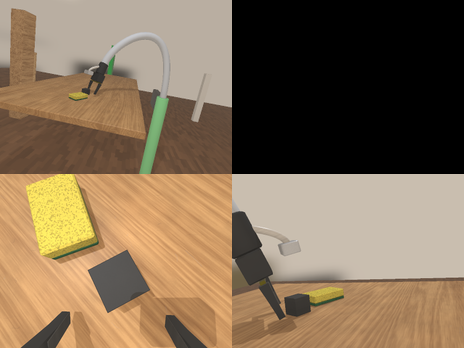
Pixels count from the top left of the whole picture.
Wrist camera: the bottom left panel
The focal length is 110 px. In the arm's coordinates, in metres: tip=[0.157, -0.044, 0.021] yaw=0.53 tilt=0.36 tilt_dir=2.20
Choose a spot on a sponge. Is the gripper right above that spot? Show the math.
Sponge: at (60, 217)
Where the gripper would land: (117, 315)
Gap right in the picture ≈ -0.062 m
Gap up in the picture ≈ 0.099 m
Picture right, in the arm's axes = (cos(yaw), sin(yaw)) = (cos(0.53), sin(0.53)) = (0.863, 0.506)
Picture up, in the arm's axes = (-sin(yaw), cos(yaw)) = (-0.506, 0.863)
Move = gap right × picture right + gap up × picture up = -0.062 × (0.863, 0.506) + 0.099 × (-0.506, 0.863) = (-0.104, 0.054) m
New position = tip + move = (0.157, -0.044) + (-0.104, 0.054) = (0.053, 0.010) m
Distance to move = √((-0.104)² + 0.054²) = 0.117 m
Lined up (within 0.02 m)? 0.117 ≥ 0.02, so no
